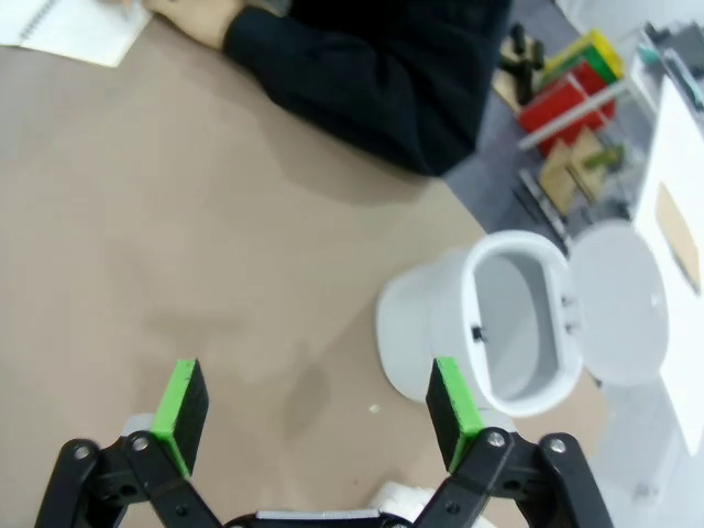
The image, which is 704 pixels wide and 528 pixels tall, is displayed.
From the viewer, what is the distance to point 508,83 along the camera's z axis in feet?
6.063

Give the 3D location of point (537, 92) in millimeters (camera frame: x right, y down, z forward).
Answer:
(945, -927, 1781)

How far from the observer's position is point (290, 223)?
357 mm

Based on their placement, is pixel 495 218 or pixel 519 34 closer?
pixel 495 218

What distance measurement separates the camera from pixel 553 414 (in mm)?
413

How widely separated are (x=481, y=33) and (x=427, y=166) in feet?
0.471

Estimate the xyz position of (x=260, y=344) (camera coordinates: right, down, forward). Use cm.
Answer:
(-7.9, 6.1, 32.4)

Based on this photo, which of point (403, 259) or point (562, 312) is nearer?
point (562, 312)

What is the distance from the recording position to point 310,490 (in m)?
0.307

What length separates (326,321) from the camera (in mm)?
348

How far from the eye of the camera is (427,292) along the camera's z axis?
11.49 inches

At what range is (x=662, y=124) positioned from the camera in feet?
2.696

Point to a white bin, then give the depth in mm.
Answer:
(440, 319), 267 mm

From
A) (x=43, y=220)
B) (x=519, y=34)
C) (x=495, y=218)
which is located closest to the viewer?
(x=43, y=220)

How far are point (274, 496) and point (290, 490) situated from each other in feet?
0.051

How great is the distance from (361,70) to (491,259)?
0.209 metres

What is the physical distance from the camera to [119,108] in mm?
322

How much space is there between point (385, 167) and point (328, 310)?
6.45 inches
